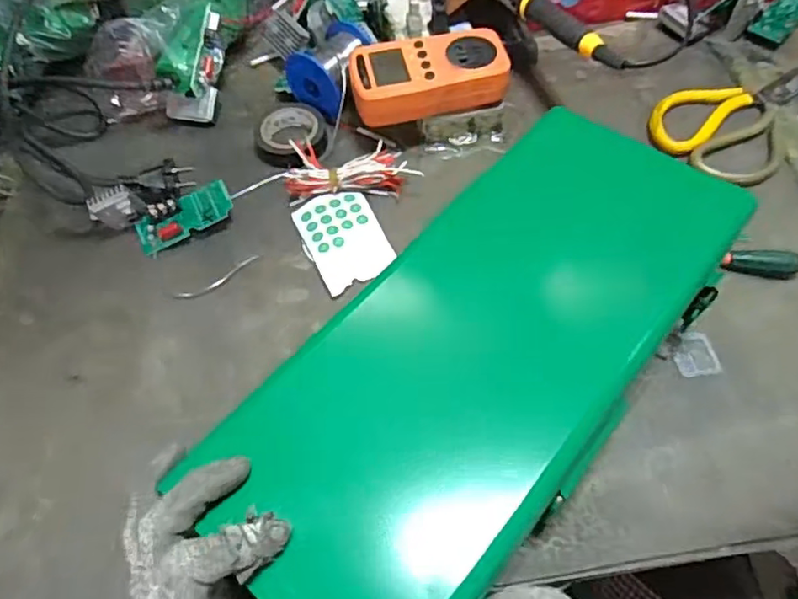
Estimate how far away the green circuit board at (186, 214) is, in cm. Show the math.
Edge pixels: (138, 237), (231, 197)
Physical span ≈ 8.3 cm
Apparent span = √((231 - 138)² + (237 - 197)²) = 101 px
Focal length ≈ 580 px
Distance from the camera = focal length · physical span / apparent span = 580 · 8.3 / 101 = 47.7 cm
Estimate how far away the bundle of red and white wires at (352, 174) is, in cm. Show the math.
Edge pixels: (284, 182), (419, 173)
Physical span ≈ 11.4 cm
Apparent span = √((419 - 284)² + (182 - 173)²) = 135 px
Distance from the camera = focal length · physical span / apparent span = 580 · 11.4 / 135 = 49.0 cm
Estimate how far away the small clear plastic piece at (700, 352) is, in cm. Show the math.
Edge pixels: (672, 358), (719, 359)
Physical span ≈ 3.3 cm
Apparent span = √((719 - 672)² + (359 - 358)²) = 47 px
Distance from the camera = focal length · physical span / apparent span = 580 · 3.3 / 47 = 40.7 cm
